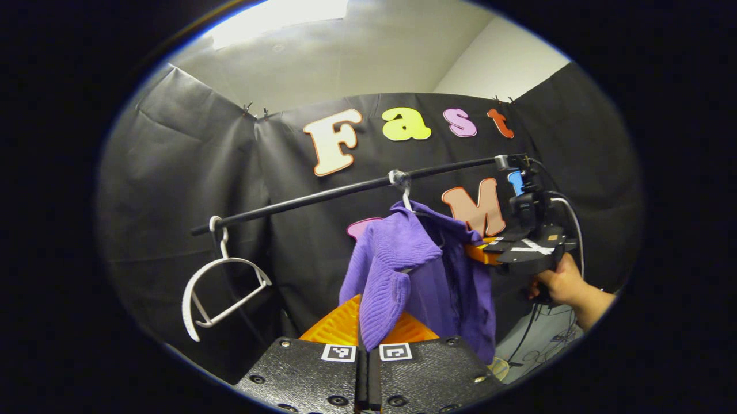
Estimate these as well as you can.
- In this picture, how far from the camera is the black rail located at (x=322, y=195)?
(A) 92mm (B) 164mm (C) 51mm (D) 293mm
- (D)
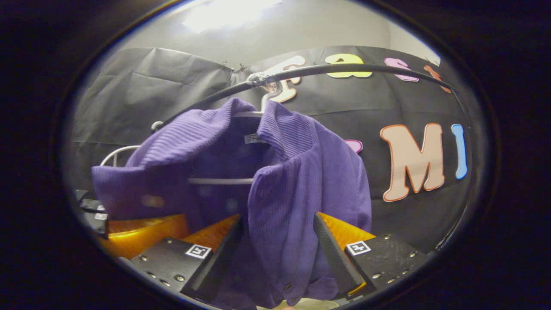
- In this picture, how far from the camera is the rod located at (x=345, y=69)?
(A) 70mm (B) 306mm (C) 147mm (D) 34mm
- (C)
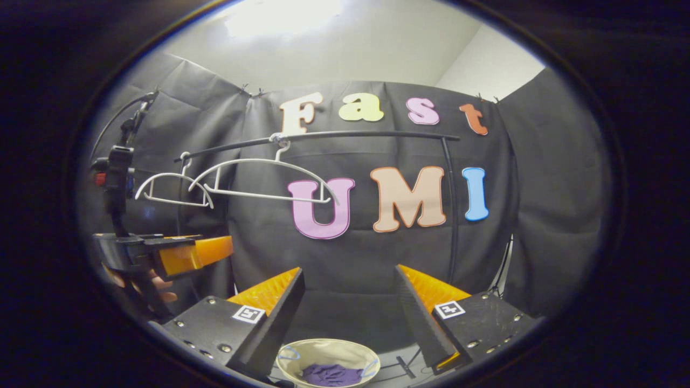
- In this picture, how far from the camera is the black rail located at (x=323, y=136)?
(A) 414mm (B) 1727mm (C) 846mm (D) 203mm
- (A)
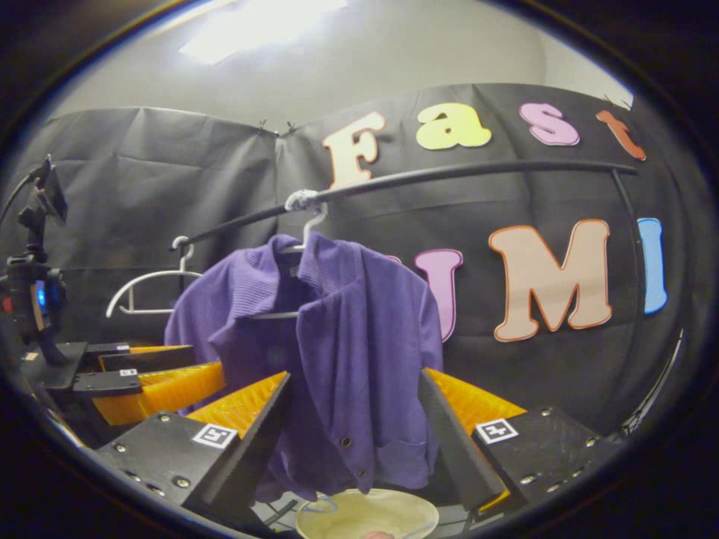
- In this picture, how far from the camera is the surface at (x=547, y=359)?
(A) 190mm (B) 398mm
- (B)
